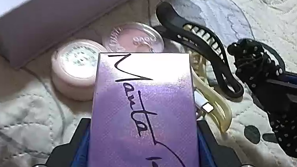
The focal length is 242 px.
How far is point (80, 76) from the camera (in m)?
0.17
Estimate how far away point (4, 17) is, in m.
0.14
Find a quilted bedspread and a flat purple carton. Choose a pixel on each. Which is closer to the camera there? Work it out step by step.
Quilted bedspread: at (280, 1), depth ≈ 34.4 cm
Flat purple carton: at (145, 142), depth ≈ 10.2 cm
Compare the depths: 10.2 < 34.4
Closer to the camera: flat purple carton
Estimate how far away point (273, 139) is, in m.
0.19
